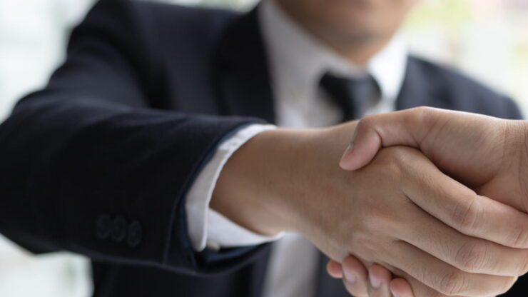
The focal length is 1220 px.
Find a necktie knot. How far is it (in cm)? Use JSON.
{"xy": [351, 93], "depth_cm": 112.1}
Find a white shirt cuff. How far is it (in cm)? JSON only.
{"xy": [202, 193], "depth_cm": 79.6}
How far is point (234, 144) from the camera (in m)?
0.796
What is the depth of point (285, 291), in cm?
112.4
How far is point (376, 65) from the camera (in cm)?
118.0
